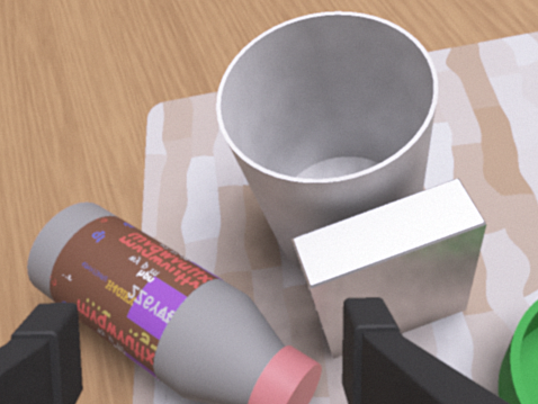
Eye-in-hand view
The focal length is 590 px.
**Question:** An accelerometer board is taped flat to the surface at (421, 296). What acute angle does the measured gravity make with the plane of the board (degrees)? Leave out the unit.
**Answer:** 0

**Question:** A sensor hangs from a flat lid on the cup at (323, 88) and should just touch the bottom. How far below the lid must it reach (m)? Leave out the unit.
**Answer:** 0.09

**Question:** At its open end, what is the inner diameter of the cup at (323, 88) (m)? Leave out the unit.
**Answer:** 0.07

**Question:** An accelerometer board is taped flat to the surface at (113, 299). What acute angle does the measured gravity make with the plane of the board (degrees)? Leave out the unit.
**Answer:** 65

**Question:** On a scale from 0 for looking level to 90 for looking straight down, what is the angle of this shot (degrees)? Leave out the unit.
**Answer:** 58

